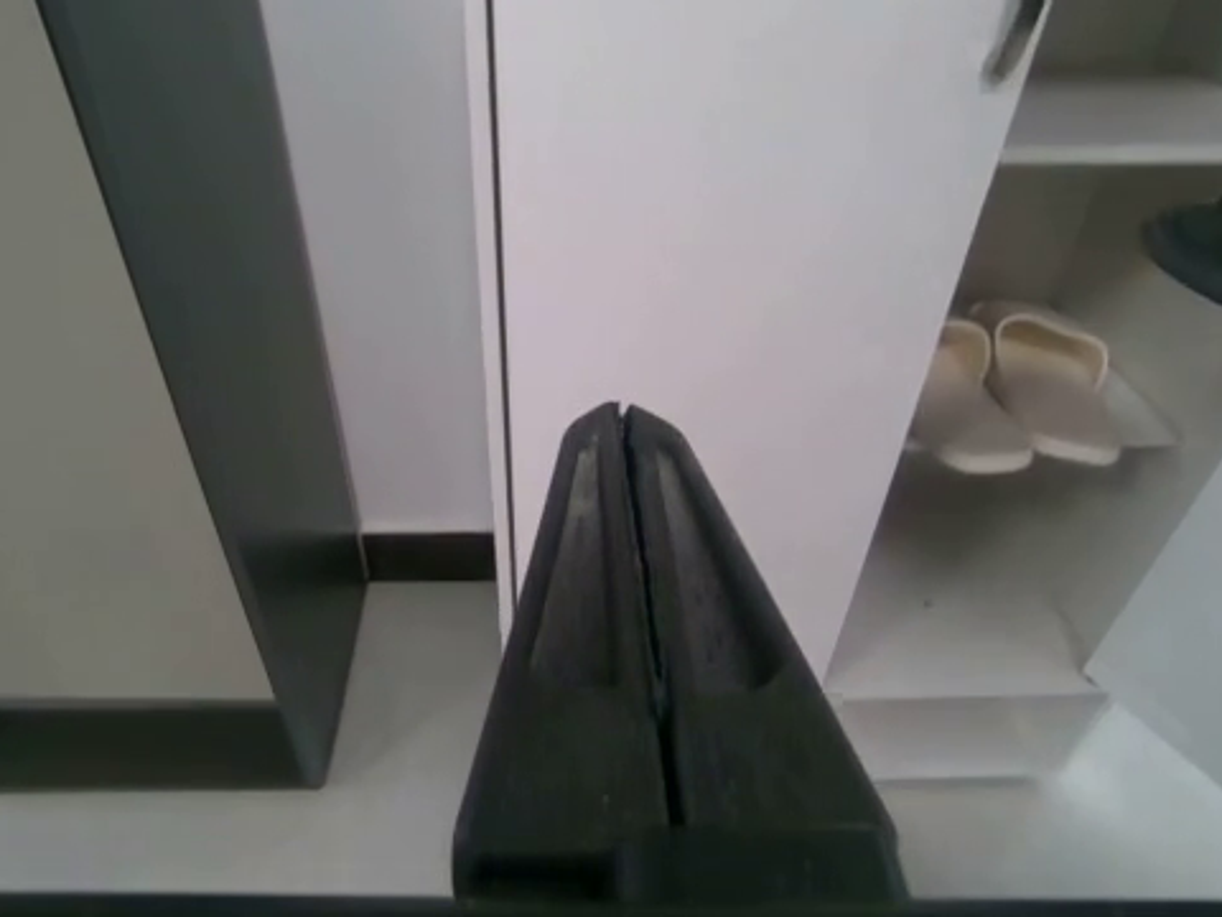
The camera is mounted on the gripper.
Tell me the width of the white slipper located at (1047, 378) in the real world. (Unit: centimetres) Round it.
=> Just about 8 centimetres.
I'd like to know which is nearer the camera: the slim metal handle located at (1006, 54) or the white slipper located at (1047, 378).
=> Should be the slim metal handle.
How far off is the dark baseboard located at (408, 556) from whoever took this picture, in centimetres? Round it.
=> Estimated at 94 centimetres.
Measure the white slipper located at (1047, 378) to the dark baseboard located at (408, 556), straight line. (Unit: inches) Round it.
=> Just about 25 inches.
